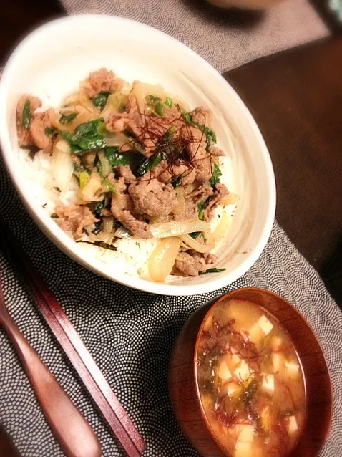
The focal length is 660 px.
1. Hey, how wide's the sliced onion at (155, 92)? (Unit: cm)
2.1 centimetres.
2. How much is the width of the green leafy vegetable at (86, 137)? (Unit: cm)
1.7 centimetres.
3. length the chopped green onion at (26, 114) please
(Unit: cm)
1.9 centimetres.
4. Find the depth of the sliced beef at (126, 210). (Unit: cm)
40.7 centimetres.
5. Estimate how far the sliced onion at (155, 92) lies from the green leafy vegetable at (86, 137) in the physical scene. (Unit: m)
0.067 metres.
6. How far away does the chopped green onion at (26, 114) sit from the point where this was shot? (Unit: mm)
398 millimetres.
